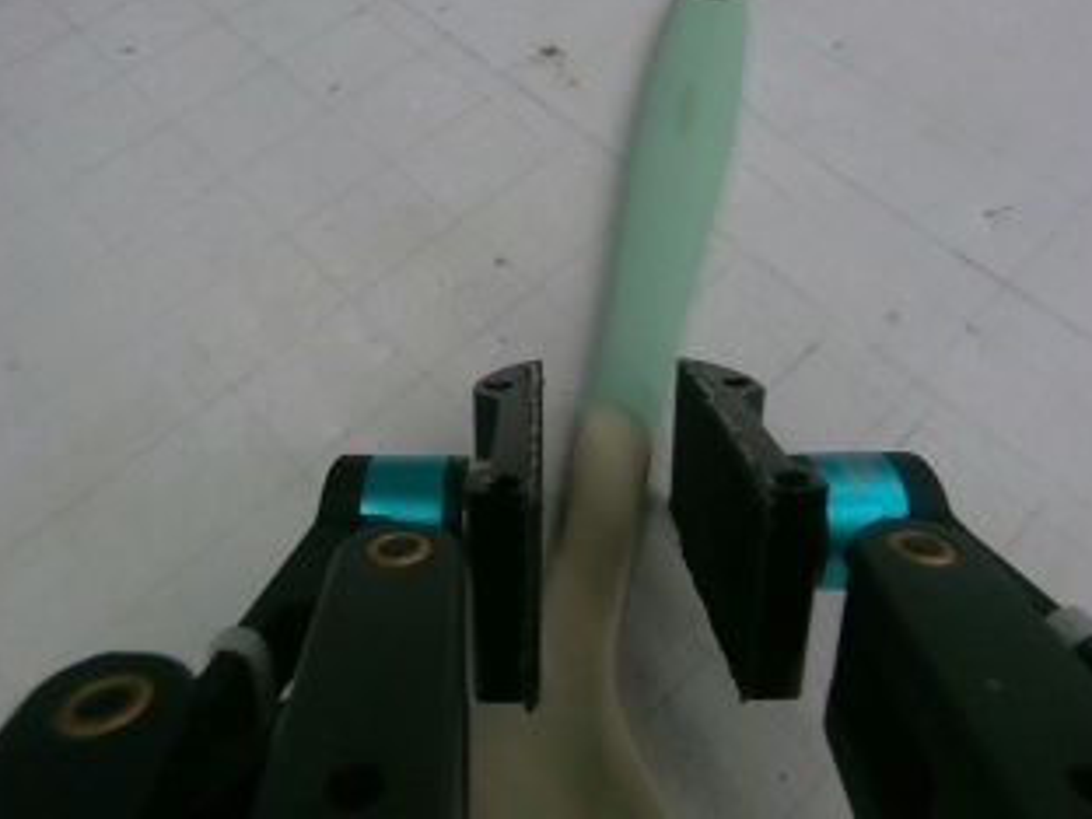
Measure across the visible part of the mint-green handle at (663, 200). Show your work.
True span ~ 1.5 cm
Endpoints: (625, 193), (711, 209)
Apparent span = sqrt((711 - 625)**2 + (209 - 193)**2) = 87 px
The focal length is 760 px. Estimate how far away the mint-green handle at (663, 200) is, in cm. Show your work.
Depth = focal length * true span / apparent span = 760 * 1.5 / 87 = 13.1 cm
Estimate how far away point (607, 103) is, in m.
0.143
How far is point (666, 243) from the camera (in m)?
0.126
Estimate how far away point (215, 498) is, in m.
0.108
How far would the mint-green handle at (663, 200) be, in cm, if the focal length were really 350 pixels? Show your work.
Depth = focal length * true span / apparent span = 350 * 1.5 / 87 = 6.0 cm
